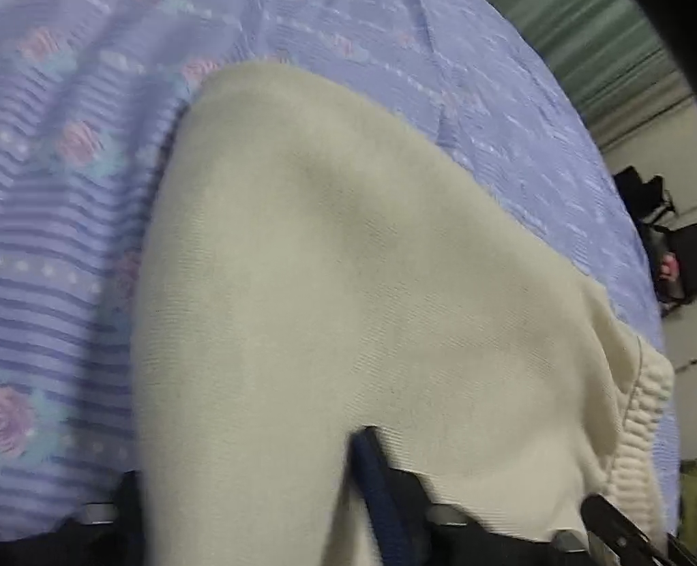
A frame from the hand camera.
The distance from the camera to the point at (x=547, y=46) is 179 cm.
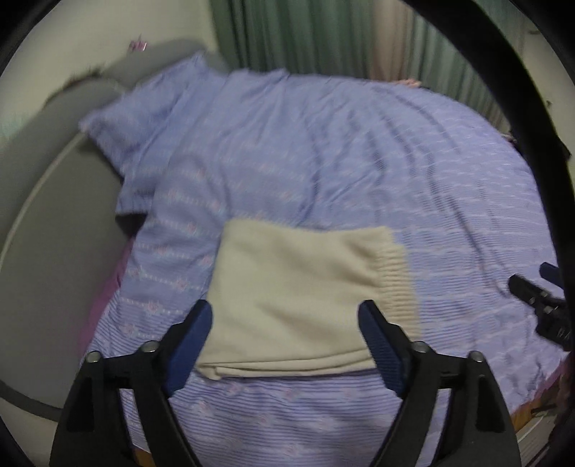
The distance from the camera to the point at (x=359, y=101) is 74 cm.
